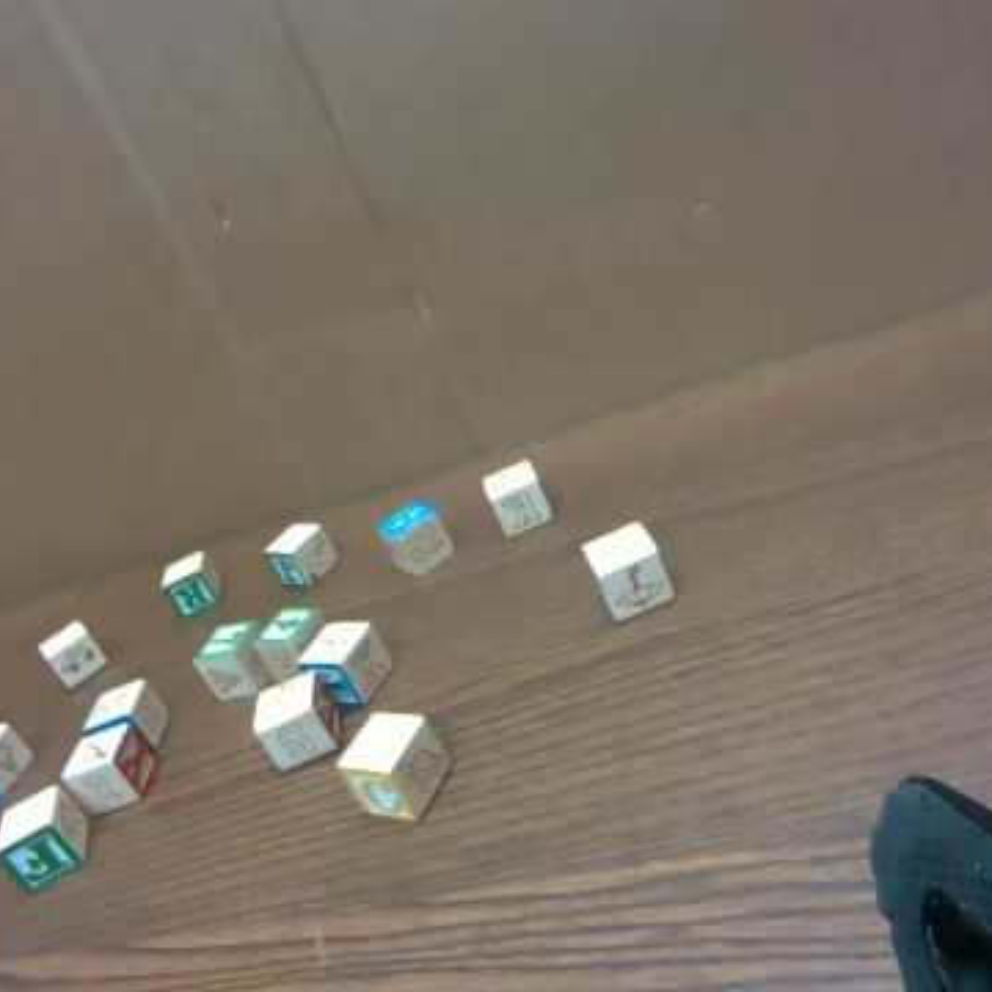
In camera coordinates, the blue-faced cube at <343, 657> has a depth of 0.44 metres.
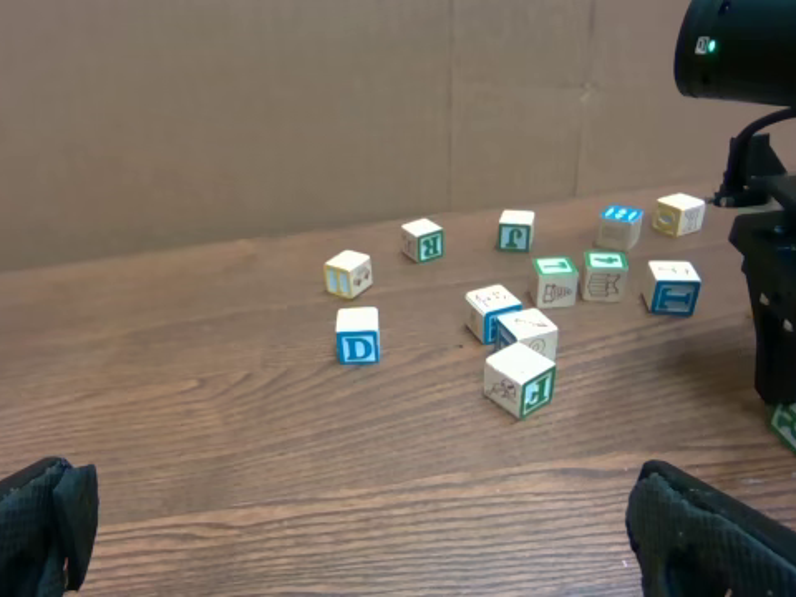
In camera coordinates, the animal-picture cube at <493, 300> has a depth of 0.39 metres.
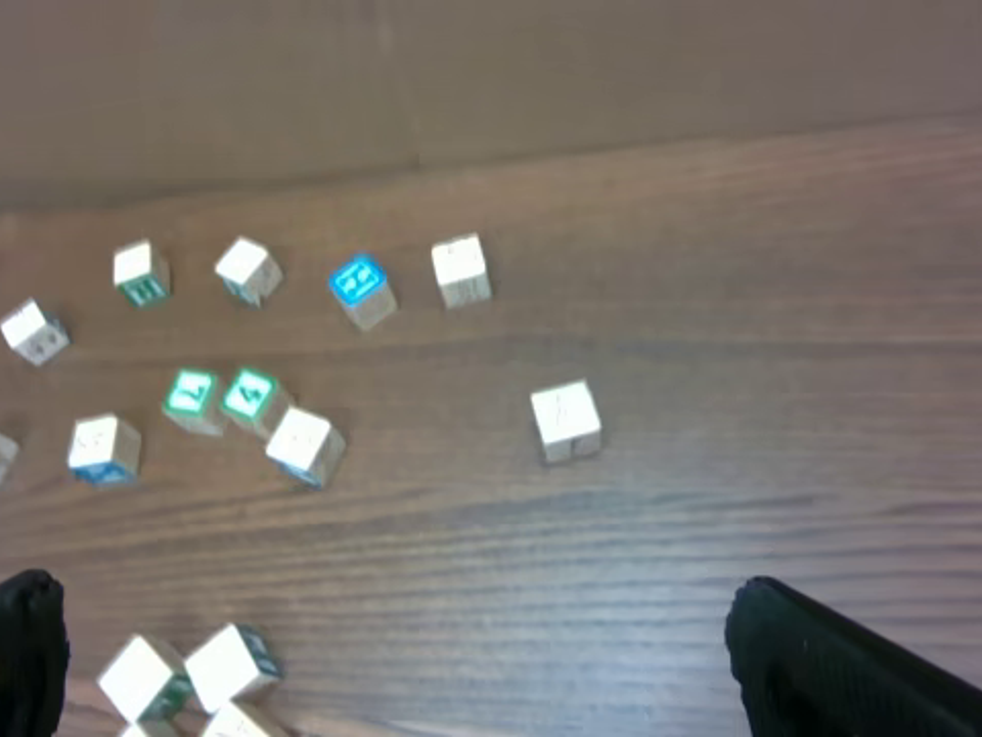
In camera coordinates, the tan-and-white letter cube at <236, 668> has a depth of 0.32 metres.
